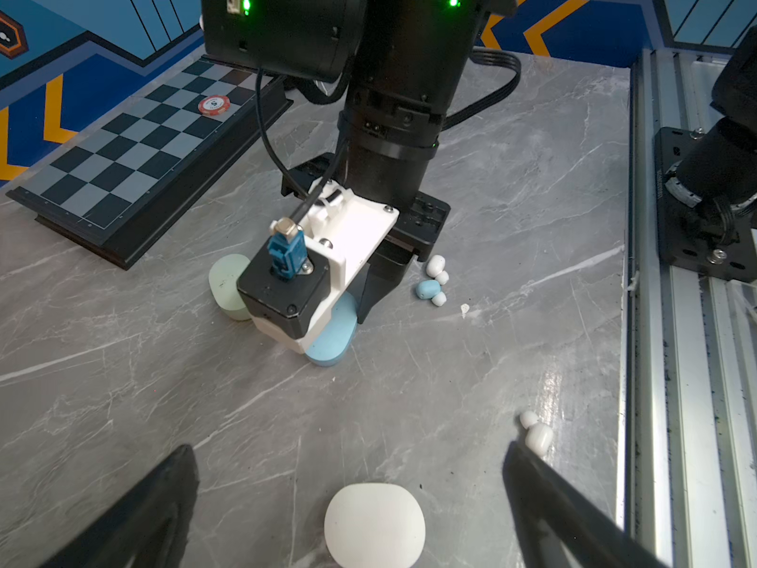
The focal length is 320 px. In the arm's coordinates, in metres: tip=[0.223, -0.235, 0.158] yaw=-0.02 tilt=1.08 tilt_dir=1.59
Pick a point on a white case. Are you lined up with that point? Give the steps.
White case: at (375, 525)
Spot straight below the gripper: (361, 492)
Error right in the image ≈ 0.007 m
Error up in the image ≈ -0.016 m
Image right, in the arm's axes = (cos(yaw), sin(yaw)) = (cos(-0.02), sin(-0.02)) = (1.000, -0.020)
Image up, in the arm's axes = (-sin(yaw), cos(yaw)) = (0.020, 1.000)
Move = error right × image right + error up × image up = 0.007 × (1.000, -0.020) + (-0.016) × (0.020, 1.000) = (0.007, -0.016) m
Goal = tip + move = (0.223, -0.235) + (0.007, -0.016) = (0.230, -0.251) m
Length of the move = √(0.007² + (-0.016)²) = 0.017 m
Lined up (within 0.02 m)? 0.017 < 0.02, so yes
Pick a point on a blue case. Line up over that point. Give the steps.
Blue case: at (332, 339)
Spot straight below the gripper: (361, 492)
Error right in the image ≈ -0.020 m
Error up in the image ≈ 0.093 m
Image right, in the arm's axes = (cos(yaw), sin(yaw)) = (cos(-0.02), sin(-0.02)) = (1.000, -0.020)
Image up, in the arm's axes = (-sin(yaw), cos(yaw)) = (0.020, 1.000)
Move = error right × image right + error up × image up = -0.020 × (1.000, -0.020) + 0.093 × (0.020, 1.000) = (-0.018, 0.093) m
Goal = tip + move = (0.223, -0.235) + (-0.018, 0.093) = (0.205, -0.142) m
Length of the move = √((-0.018)² + 0.093²) = 0.095 m
Lined up to begin with (within 0.02 m)? 0.095 ≥ 0.02, so no
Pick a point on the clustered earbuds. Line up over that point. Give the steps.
Clustered earbuds: at (431, 288)
Spot straight below the gripper: (361, 492)
Error right in the image ≈ 0.065 m
Error up in the image ≈ 0.141 m
Image right, in the arm's axes = (cos(yaw), sin(yaw)) = (cos(-0.02), sin(-0.02)) = (1.000, -0.020)
Image up, in the arm's axes = (-sin(yaw), cos(yaw)) = (0.020, 1.000)
Move = error right × image right + error up × image up = 0.065 × (1.000, -0.020) + 0.141 × (0.020, 1.000) = (0.068, 0.140) m
Goal = tip + move = (0.223, -0.235) + (0.068, 0.140) = (0.291, -0.095) m
Length of the move = √(0.068² + 0.140²) = 0.156 m
Lined up to begin with (within 0.02 m)? 0.156 ≥ 0.02, so no
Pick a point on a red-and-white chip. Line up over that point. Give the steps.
Red-and-white chip: at (214, 105)
Spot straight below the gripper: (361, 492)
Error right in the image ≈ -0.175 m
Error up in the image ≈ 0.393 m
Image right, in the arm's axes = (cos(yaw), sin(yaw)) = (cos(-0.02), sin(-0.02)) = (1.000, -0.020)
Image up, in the arm's axes = (-sin(yaw), cos(yaw)) = (0.020, 1.000)
Move = error right × image right + error up × image up = -0.175 × (1.000, -0.020) + 0.393 × (0.020, 1.000) = (-0.167, 0.397) m
Goal = tip + move = (0.223, -0.235) + (-0.167, 0.397) = (0.056, 0.162) m
Length of the move = √((-0.167)² + 0.397²) = 0.431 m
Lined up to begin with (within 0.02 m)? 0.431 ≥ 0.02, so no
